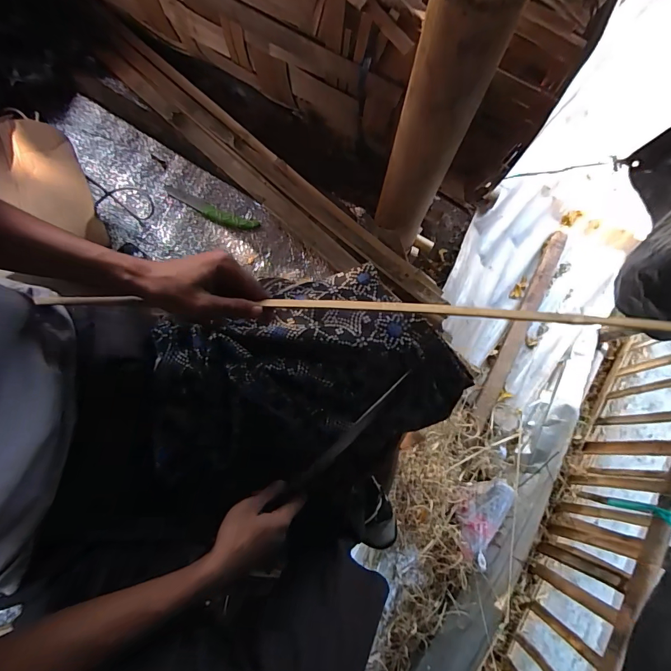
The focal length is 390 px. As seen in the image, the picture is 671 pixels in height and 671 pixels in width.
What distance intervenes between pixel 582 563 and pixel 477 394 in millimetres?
484

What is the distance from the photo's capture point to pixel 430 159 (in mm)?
478

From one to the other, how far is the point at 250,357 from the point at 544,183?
1329mm

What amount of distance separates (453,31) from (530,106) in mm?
204

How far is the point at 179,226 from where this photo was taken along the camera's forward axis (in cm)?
67.8

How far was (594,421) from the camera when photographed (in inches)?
49.45

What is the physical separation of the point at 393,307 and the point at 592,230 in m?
1.337

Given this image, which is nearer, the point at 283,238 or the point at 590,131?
the point at 283,238

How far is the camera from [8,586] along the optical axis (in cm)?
38.2

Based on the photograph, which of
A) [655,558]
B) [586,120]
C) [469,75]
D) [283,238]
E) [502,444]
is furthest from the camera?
[586,120]

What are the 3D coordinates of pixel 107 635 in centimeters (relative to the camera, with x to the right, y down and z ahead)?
(-19.5, 25.7, 33.6)

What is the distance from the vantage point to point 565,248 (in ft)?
4.474

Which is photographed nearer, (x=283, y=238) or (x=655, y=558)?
(x=283, y=238)

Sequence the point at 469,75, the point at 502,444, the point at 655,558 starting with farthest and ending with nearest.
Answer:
the point at 502,444 > the point at 655,558 > the point at 469,75

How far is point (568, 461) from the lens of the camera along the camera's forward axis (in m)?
1.219

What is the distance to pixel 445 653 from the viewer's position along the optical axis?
988 mm

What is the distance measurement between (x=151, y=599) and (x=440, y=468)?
85.8cm

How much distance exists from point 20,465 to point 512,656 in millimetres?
1303

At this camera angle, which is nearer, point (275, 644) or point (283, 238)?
point (275, 644)

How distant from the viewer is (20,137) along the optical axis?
574mm

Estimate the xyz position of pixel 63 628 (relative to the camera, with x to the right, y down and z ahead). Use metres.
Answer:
(-0.232, 0.250, 0.334)

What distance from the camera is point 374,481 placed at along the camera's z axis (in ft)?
2.158

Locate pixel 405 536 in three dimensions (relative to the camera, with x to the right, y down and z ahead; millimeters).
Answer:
(189, 544, 1058)
